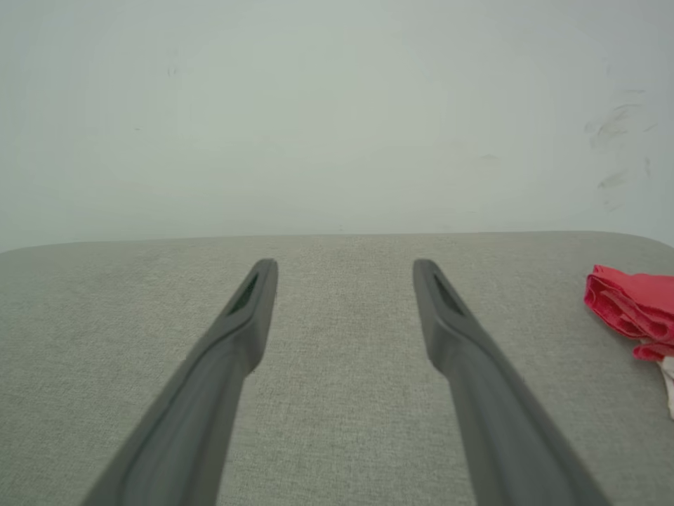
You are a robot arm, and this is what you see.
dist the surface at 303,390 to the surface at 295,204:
468 mm
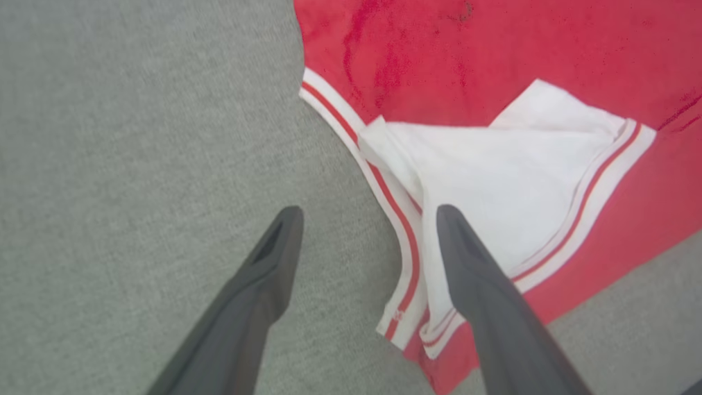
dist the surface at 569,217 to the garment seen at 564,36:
115 mm
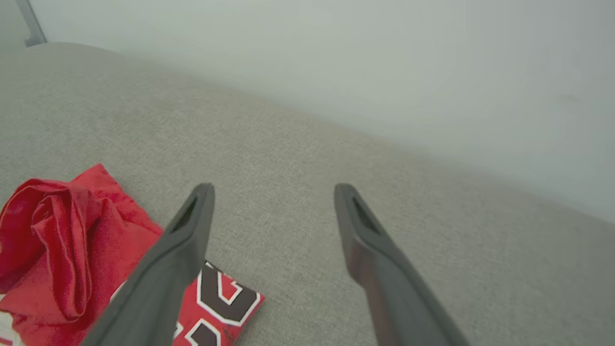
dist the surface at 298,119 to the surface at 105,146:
251 mm
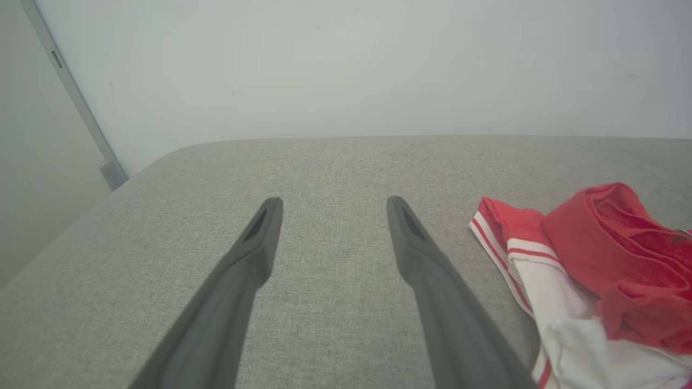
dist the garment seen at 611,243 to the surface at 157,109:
820 mm
